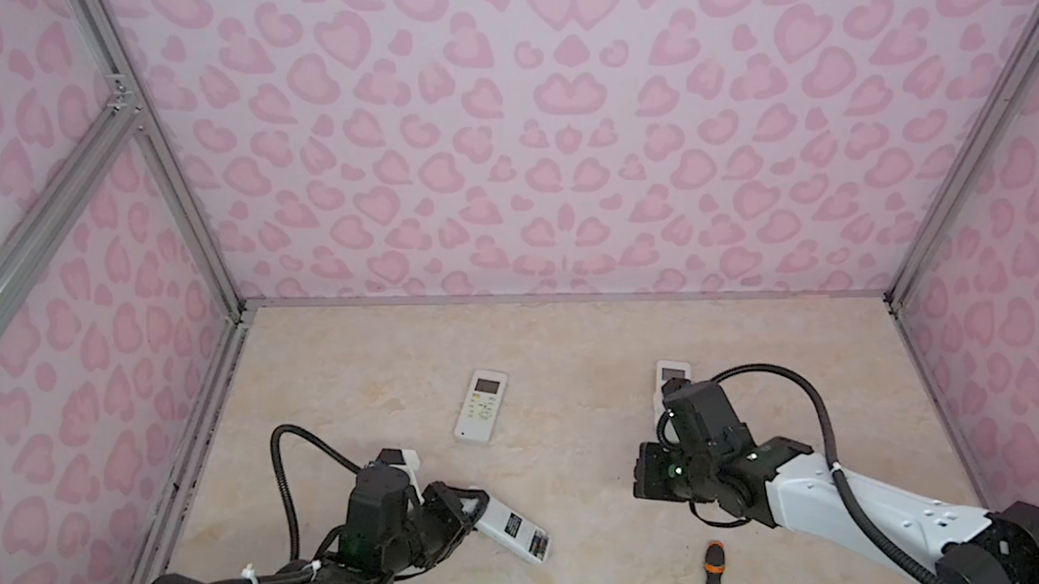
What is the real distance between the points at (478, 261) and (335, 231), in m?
0.242
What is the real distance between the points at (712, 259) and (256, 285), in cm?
80.3
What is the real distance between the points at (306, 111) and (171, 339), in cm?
41.1
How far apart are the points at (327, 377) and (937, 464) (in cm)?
94.2
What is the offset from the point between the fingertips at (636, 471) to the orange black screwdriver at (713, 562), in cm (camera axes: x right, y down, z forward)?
10.0, 11.7, -0.9
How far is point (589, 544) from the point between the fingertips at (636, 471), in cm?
11.9
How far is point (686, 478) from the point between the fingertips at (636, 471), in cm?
14.5
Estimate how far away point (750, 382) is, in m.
1.121
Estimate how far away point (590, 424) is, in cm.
107.1
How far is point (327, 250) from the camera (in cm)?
117.7
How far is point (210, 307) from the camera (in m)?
1.202
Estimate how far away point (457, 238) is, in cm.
116.2
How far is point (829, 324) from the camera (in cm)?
120.3
